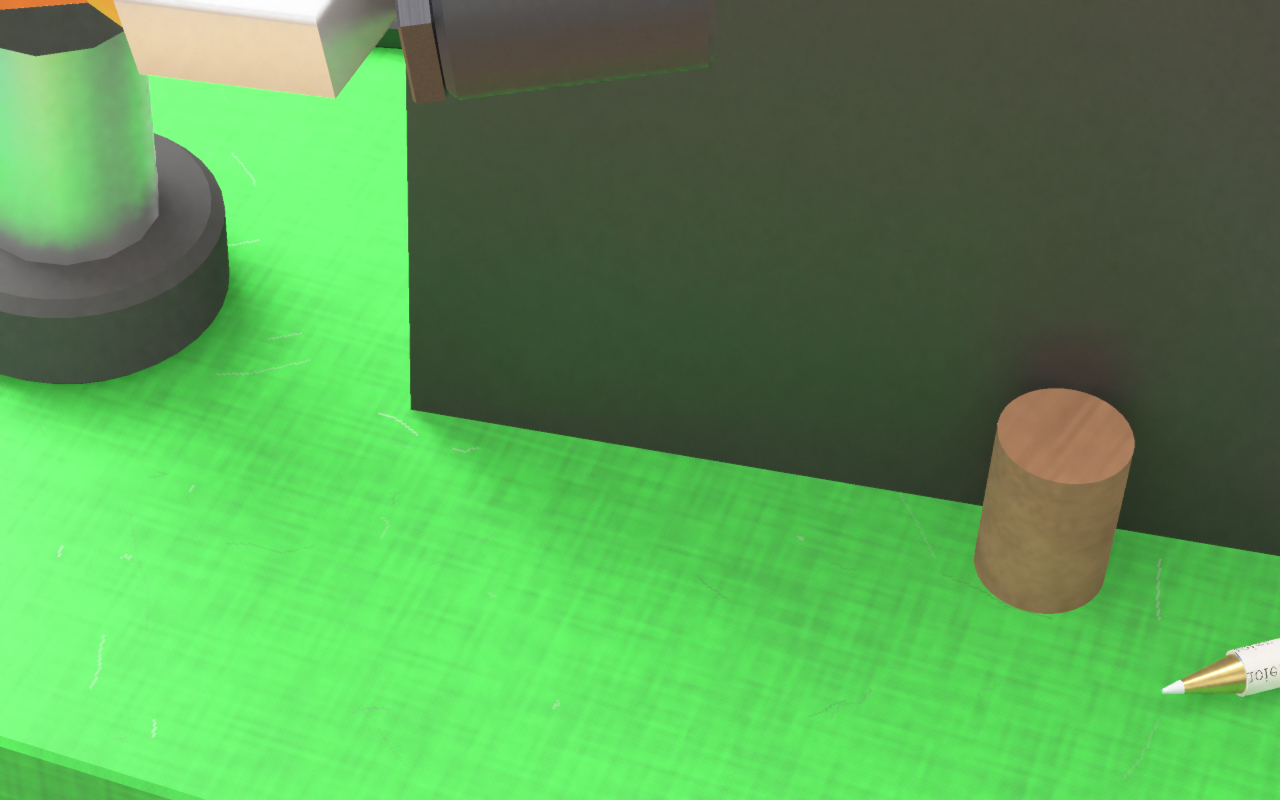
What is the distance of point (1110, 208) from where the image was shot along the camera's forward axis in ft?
2.58

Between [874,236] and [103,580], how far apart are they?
0.794 ft

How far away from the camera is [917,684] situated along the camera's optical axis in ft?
2.68

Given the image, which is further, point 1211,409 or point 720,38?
point 1211,409

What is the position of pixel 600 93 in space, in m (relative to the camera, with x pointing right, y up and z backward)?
(-0.011, 0.084, -0.792)

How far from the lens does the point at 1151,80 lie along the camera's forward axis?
2.475 feet

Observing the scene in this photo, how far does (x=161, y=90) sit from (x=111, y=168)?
14.3 centimetres

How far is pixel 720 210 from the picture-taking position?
0.81 metres

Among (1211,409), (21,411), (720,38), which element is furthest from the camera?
(21,411)

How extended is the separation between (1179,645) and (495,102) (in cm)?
25.0

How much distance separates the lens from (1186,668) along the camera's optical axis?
0.83 m

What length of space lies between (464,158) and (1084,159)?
0.17 m

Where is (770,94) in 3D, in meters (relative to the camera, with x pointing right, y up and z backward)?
(0.035, 0.083, -0.781)

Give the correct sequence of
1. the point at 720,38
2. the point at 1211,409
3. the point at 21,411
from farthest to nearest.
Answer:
the point at 21,411
the point at 1211,409
the point at 720,38

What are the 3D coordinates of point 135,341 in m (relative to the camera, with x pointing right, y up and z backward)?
(-0.154, 0.018, -0.882)

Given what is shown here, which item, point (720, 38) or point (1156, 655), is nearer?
point (720, 38)

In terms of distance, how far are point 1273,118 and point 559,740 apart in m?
0.26

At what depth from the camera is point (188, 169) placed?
91.4 cm

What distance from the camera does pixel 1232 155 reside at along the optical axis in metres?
0.77

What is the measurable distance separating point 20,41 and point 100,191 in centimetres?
7.1

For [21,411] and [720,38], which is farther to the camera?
[21,411]

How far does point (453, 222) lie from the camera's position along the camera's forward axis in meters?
0.83

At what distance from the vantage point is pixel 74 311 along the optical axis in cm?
86.7
